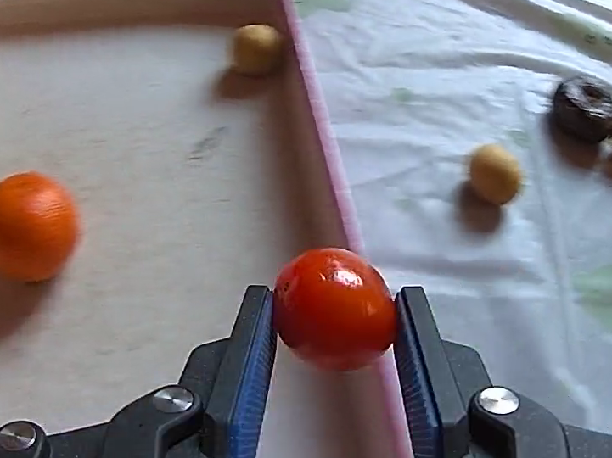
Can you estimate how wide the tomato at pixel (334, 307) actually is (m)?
0.027 m
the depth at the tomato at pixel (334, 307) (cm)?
10.6 cm
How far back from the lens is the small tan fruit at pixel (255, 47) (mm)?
251 mm
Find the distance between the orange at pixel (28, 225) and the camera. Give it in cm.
15.1 cm
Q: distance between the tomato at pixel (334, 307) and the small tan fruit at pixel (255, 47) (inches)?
6.8 in
